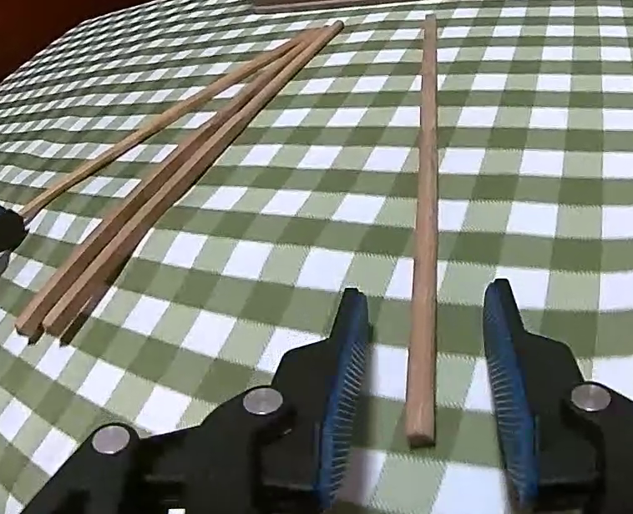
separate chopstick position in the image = (427, 191)
